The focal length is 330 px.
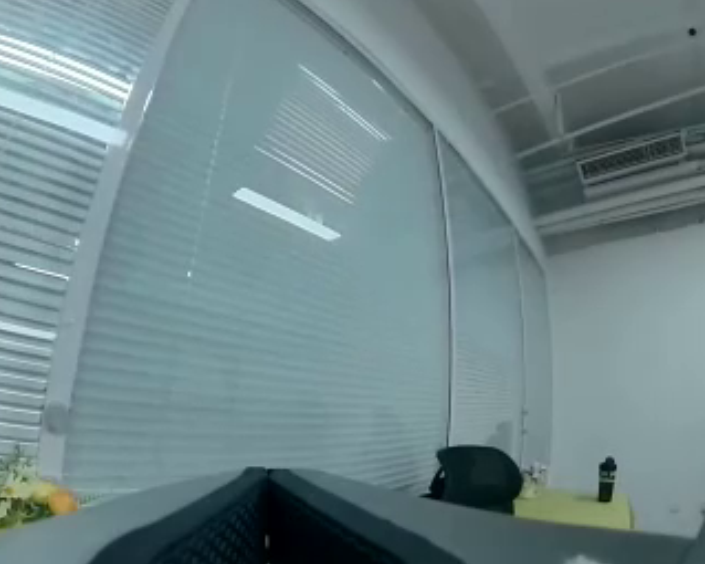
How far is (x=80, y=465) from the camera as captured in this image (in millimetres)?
298

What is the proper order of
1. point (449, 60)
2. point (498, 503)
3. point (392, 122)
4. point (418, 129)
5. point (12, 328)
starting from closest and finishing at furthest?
point (12, 328)
point (498, 503)
point (392, 122)
point (418, 129)
point (449, 60)

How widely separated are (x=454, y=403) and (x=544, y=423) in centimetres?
167.6

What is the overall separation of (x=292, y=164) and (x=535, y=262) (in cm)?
249.2

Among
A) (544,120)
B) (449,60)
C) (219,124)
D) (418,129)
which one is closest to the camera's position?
(219,124)

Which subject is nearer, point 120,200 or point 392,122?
point 120,200

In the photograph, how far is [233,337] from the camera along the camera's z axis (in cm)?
52.6

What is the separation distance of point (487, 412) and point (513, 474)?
49.9 centimetres

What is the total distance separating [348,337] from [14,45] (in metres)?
0.86

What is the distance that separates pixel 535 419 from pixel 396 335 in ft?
5.54

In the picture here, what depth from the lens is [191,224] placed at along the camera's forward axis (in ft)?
1.66

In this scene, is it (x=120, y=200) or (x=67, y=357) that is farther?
(x=120, y=200)

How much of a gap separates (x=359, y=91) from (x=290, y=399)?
95.6 centimetres

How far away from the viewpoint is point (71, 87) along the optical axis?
37.8 centimetres

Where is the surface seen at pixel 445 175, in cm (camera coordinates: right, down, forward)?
(39.0, -43.4, 139.7)

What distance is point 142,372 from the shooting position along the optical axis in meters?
0.40

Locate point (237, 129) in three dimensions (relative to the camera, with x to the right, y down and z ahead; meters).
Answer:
(-0.219, -0.318, 0.626)

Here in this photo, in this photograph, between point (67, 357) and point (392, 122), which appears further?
point (392, 122)

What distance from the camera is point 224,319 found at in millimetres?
519

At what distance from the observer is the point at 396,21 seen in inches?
59.45

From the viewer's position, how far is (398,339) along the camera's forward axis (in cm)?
89.5

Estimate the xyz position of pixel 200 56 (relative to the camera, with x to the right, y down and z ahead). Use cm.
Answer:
(-29.1, -49.0, 59.0)

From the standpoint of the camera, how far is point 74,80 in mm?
382
